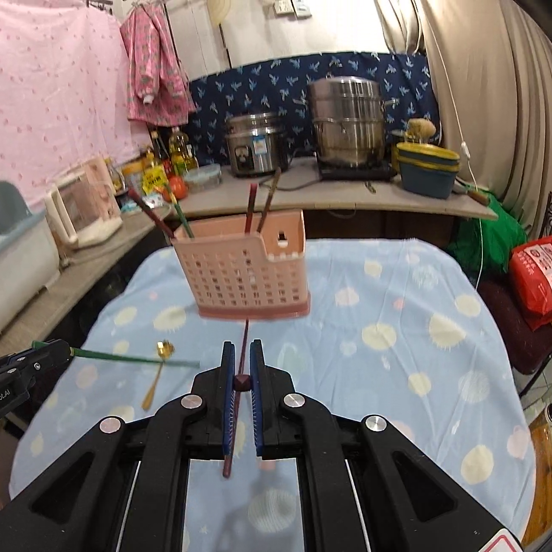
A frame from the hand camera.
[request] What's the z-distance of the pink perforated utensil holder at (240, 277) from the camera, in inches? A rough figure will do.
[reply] 15 inches.
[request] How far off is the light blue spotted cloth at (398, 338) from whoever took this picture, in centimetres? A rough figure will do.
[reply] 31 centimetres.
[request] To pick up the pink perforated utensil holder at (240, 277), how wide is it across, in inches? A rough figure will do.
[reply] 7 inches.
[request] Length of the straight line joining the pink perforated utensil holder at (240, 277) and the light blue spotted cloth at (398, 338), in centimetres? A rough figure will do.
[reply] 24 centimetres.
